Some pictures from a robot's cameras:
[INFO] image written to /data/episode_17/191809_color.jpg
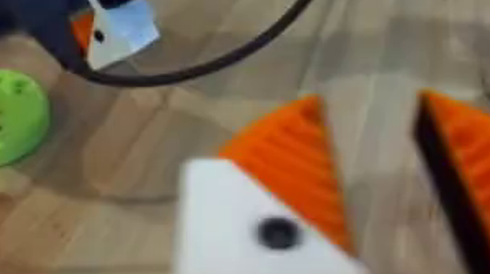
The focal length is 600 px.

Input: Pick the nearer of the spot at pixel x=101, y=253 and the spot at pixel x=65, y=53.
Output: The spot at pixel x=65, y=53.
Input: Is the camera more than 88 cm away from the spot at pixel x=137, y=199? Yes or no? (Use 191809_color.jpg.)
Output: No.
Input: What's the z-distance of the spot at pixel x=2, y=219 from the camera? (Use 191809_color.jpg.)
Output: Roughly 35.1 cm.
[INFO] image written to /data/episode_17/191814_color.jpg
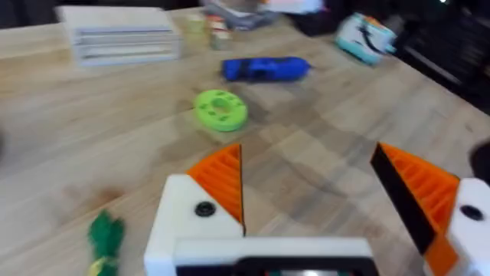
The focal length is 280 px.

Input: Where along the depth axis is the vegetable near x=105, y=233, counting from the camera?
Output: Roughly 28.5 cm.
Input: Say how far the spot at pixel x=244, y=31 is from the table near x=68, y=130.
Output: Roughly 46.0 cm.
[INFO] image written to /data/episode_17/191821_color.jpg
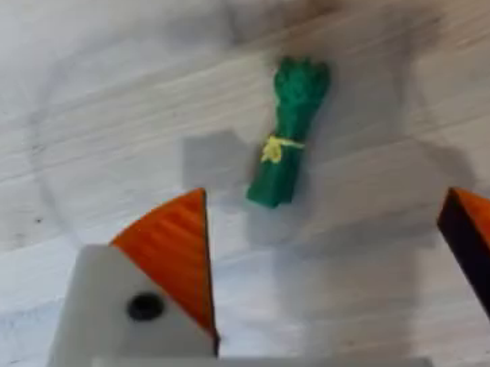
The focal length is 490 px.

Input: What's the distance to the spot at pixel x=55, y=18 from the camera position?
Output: Roughly 32.6 cm.
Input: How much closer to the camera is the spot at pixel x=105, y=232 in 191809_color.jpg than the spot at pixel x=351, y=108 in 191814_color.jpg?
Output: 26.1 cm.
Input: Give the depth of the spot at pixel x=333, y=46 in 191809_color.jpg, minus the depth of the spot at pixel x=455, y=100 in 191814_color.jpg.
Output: -25.9 cm.
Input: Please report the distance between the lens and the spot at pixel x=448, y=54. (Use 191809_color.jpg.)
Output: Roughly 53.8 cm.
